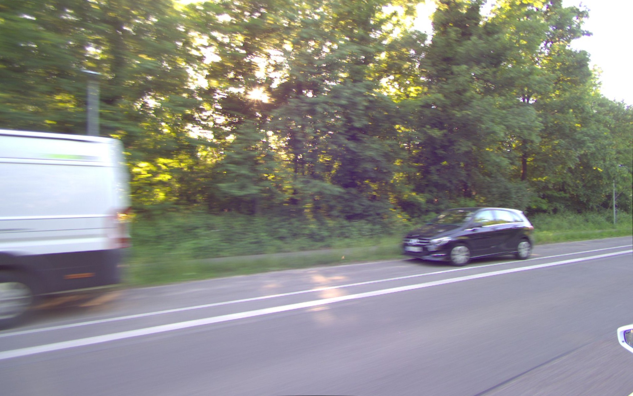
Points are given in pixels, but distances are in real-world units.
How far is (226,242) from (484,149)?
1376 centimetres

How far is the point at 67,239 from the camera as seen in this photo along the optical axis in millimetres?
4388

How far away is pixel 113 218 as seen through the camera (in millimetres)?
4704

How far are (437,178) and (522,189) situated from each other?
7229 mm

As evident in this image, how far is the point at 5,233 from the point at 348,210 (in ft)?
41.5

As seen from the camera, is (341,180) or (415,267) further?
(341,180)

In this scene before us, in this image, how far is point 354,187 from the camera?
52.8ft

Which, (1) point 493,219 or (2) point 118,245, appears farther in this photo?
(1) point 493,219

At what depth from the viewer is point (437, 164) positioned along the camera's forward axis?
1802cm

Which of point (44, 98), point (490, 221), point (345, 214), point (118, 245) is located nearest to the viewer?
point (118, 245)

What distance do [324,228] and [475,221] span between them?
6.74 metres

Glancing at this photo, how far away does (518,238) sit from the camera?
32.4 ft

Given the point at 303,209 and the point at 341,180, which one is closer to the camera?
the point at 303,209

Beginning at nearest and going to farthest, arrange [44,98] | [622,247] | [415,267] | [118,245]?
[118,245]
[415,267]
[44,98]
[622,247]

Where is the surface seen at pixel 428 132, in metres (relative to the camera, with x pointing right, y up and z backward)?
(5.73, 3.40, -16.99)

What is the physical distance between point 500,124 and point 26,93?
61.9 ft

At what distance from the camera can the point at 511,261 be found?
9.07m

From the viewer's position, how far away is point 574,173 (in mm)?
29582

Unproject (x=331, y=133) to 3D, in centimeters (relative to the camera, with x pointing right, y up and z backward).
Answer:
(54, 282, -1426)

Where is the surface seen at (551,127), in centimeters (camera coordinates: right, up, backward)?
(1642, 497, -2294)

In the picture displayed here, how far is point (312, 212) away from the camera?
15149 mm

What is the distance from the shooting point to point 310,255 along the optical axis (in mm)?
9442

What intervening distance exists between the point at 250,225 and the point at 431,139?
1088 centimetres
